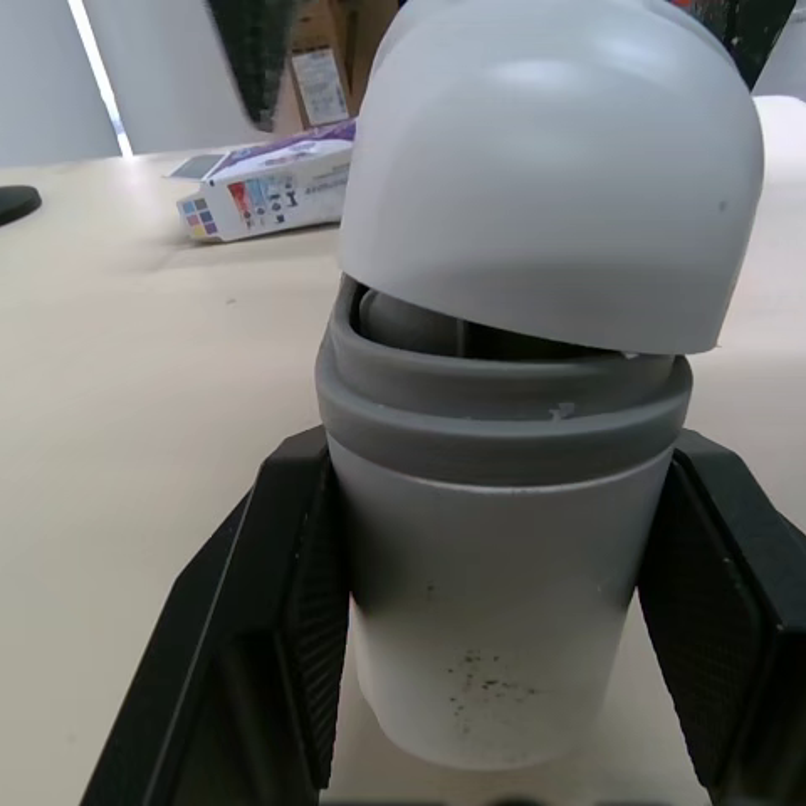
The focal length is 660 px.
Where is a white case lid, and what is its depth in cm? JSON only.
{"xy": [554, 183], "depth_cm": 5.8}
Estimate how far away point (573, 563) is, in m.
0.072
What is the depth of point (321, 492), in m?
0.075
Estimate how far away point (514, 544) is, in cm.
6.8
